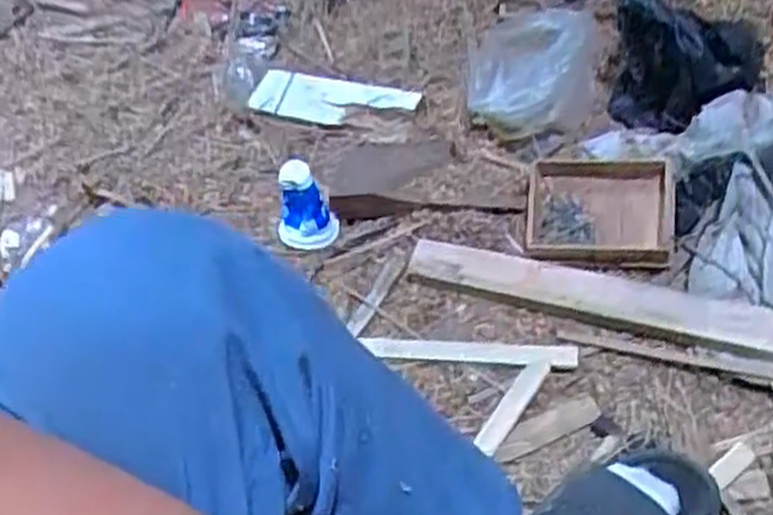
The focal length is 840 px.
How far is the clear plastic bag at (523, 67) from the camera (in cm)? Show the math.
Edge pixels: (533, 11), (532, 137)
Actual size: about 15.6 cm
Size in pixels = sqrt((533 - 532)^2 + (137 - 11)^2) = 126 px
Distance from the camera = focal length * actual size / size in pixels = 840 * 15.6 / 126 = 104.0 cm
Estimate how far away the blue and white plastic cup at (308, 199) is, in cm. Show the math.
Edge pixels: (302, 160), (303, 251)
Actual size: about 10.4 cm
Size in pixels = sqrt((303 - 302)^2 + (251 - 160)^2) = 91 px
Distance from the camera = focal length * actual size / size in pixels = 840 * 10.4 / 91 = 96.0 cm
